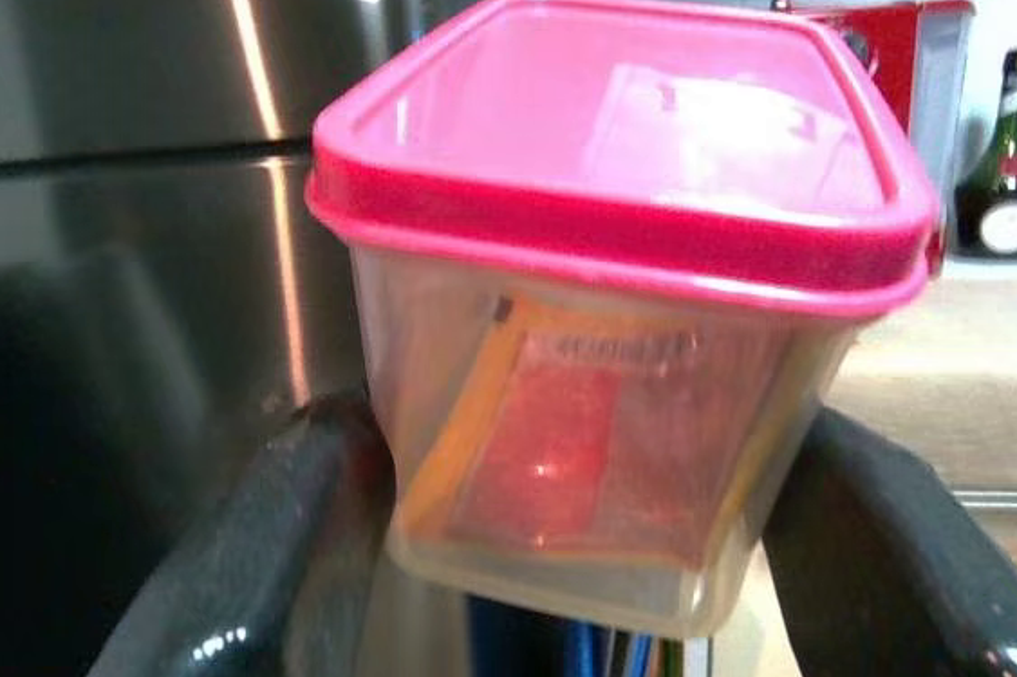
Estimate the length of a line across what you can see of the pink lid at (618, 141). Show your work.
Real size ≈ 6.2 cm
Opposite edges: (332, 104), (927, 181)
Size in the image = √((927 − 332)² + (181 − 104)²) = 600 px
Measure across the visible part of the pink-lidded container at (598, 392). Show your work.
Real size ≈ 10.2 cm
Opposite edges: (572, 614), (646, 1)
Size in the image = √((646 − 572)² + (614 − 1)²) = 617 px
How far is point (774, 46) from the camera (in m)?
0.115
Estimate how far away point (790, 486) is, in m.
0.092
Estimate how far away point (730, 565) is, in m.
0.095
